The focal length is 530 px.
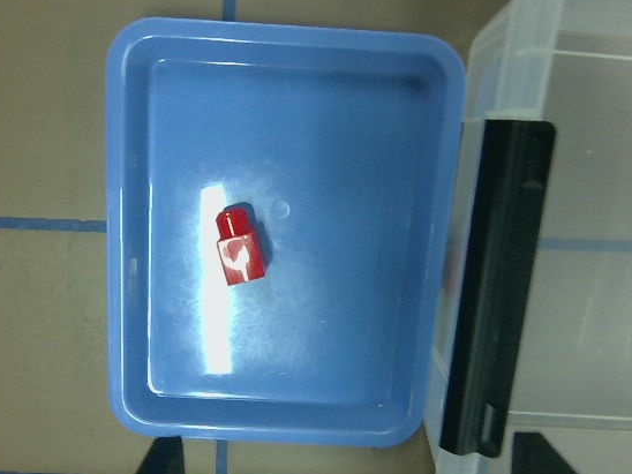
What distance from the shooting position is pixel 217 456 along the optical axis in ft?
1.553

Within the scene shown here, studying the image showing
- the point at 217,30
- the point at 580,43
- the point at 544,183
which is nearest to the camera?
the point at 544,183

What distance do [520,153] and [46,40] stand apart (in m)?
0.358

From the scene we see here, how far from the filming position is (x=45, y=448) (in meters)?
0.468

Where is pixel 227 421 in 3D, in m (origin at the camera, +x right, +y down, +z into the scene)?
(-0.075, 0.156, 0.447)

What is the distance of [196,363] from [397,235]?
20.3 centimetres

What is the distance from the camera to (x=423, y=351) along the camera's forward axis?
1.409 feet

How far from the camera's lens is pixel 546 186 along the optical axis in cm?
25.7

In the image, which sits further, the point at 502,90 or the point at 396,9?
the point at 396,9

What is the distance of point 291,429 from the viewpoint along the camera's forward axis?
44.7cm

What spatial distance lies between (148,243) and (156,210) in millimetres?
28

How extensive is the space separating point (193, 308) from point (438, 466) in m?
0.237

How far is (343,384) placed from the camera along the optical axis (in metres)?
0.464

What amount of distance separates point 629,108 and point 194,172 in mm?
349

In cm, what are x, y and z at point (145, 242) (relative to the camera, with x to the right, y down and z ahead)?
(-13.9, 0.5, 43.5)

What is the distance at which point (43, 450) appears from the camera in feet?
1.538

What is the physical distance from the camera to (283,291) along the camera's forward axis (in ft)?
1.473

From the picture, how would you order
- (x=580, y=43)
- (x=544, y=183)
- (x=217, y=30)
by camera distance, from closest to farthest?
1. (x=544, y=183)
2. (x=217, y=30)
3. (x=580, y=43)

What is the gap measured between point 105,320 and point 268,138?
0.675ft

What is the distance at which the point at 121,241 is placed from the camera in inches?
16.11

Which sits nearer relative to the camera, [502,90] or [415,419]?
[502,90]

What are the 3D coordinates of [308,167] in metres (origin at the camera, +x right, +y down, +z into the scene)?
(-0.006, -0.056, 0.432)
